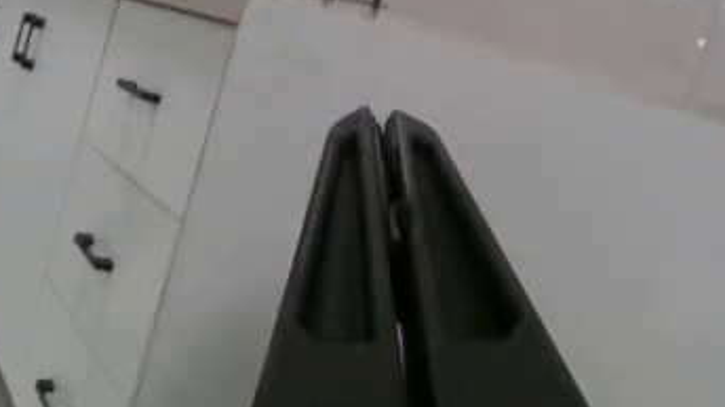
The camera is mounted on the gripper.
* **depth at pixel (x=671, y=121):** 35.9 centimetres
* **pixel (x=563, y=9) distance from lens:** 107.9 centimetres
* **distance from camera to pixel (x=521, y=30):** 113.8 centimetres
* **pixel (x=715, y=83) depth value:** 92.8 centimetres
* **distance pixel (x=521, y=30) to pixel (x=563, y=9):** 8.1 centimetres
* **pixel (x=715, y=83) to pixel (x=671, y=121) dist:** 66.0 centimetres
